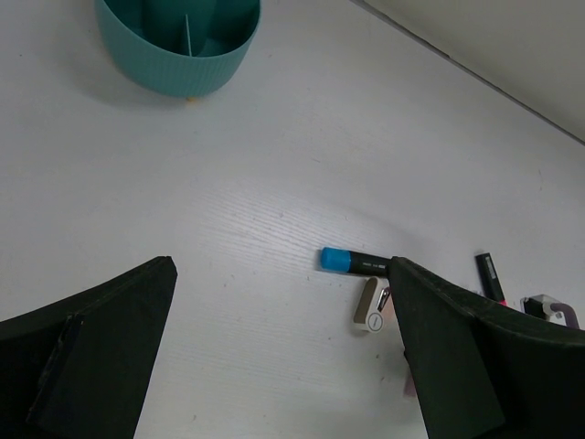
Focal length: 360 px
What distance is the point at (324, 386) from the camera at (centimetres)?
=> 39.9
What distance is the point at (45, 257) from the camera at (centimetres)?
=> 31.5
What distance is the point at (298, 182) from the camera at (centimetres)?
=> 43.5
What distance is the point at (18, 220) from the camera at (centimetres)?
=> 31.2
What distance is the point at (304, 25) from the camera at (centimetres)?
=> 48.7
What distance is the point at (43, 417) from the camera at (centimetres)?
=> 7.4
